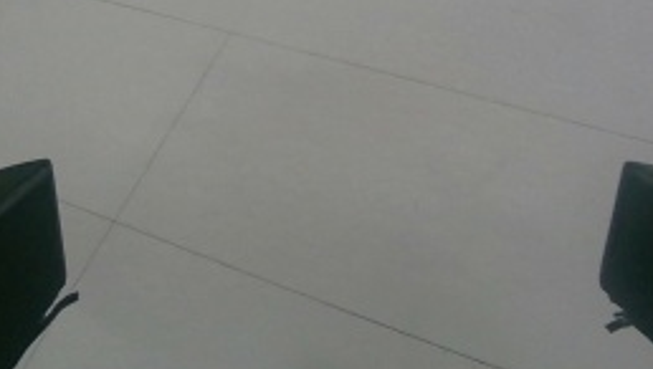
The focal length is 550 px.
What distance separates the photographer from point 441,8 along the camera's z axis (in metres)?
0.23

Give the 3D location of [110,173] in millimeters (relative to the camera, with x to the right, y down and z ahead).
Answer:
(-78, -4, 191)

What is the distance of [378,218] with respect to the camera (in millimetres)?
184

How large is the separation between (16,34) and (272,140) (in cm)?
12.7

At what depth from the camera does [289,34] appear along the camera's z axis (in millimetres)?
224

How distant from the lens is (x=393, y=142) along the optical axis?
199 millimetres

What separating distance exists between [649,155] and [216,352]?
6.26 inches

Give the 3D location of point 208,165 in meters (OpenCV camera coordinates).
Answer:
(-0.042, -0.007, 0.193)

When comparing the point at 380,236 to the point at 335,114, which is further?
the point at 335,114

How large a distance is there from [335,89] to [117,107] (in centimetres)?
8.4

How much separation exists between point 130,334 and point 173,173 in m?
0.06

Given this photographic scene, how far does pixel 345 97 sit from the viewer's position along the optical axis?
20.8cm

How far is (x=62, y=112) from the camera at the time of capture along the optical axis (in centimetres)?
20.4

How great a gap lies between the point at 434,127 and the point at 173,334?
11.4 cm

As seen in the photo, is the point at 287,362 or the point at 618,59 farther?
the point at 618,59

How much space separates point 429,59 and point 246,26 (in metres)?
0.08

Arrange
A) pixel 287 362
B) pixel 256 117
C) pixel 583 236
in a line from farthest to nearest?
pixel 256 117, pixel 583 236, pixel 287 362

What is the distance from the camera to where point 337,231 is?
0.596ft

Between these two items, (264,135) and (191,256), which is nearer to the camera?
(191,256)

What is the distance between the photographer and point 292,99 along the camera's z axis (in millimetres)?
207

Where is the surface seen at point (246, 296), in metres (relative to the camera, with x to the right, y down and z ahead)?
(-0.025, 0.035, 0.171)

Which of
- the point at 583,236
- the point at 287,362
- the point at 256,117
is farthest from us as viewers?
the point at 256,117

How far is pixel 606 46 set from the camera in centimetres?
22.1
